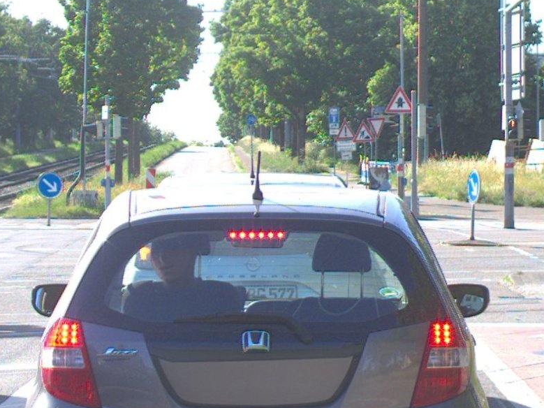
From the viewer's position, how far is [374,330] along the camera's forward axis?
957 centimetres

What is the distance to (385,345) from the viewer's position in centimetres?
808

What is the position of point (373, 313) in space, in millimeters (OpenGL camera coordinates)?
(402, -431, -9523)

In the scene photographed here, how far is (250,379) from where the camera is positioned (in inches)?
320

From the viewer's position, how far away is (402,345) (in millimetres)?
8062

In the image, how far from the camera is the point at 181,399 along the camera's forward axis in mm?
8094

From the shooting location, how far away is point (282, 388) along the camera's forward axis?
811 centimetres

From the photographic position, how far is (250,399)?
816cm

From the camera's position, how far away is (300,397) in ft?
26.6

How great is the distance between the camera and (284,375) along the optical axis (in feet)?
26.8
